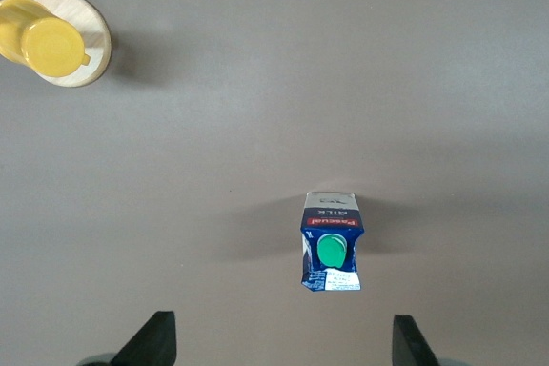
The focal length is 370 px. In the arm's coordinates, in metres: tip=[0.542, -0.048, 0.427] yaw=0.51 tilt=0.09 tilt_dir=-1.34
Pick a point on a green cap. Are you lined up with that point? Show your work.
Green cap: pixel (331, 244)
Where the gripper would land: (308, 187)
Error right in the picture ≈ 0.028 m
Error up in the picture ≈ -0.032 m
Picture right, in the arm's axes = (cos(yaw), sin(yaw)) = (cos(0.51), sin(0.51)) = (0.873, 0.488)
Picture up, in the arm's axes = (-sin(yaw), cos(yaw)) = (-0.488, 0.873)
Move = error right × picture right + error up × picture up = 0.028 × (0.873, 0.488) + (-0.032) × (-0.488, 0.873) = (0.040, -0.014) m
Target = tip + move = (0.542, -0.048) + (0.040, -0.014) = (0.582, -0.062) m
Distance to move = √(0.040² + (-0.014)²) = 0.042 m
Lined up (within 0.02 m)? 0.042 ≥ 0.02, so no
